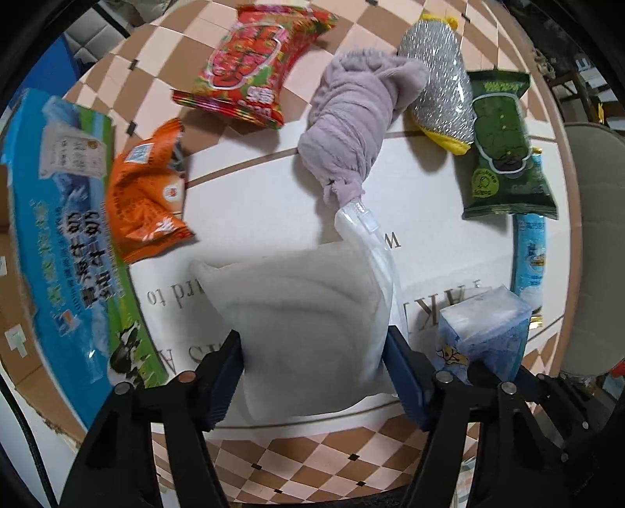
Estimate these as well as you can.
1. Tell me the distance from the viewpoint to point <402, 355>.
90 mm
2. Quick one: depth of point <435, 85>?
102 mm
3. Calculate the distance from the green snack bag at <504, 145> to point <156, 204>.
237 mm
4. How far away from the viewer does the silver sponge at <438, 86> sit?
102 mm
5. is point <467, 166> behind the lilac plush cloth at <356, 117> depth-wise
yes
6. How much farther than the green snack bag at <504, 145> is point <171, 255> from the camera?
49 mm
7. What is the distance between the camera and point <151, 290>?
158 mm
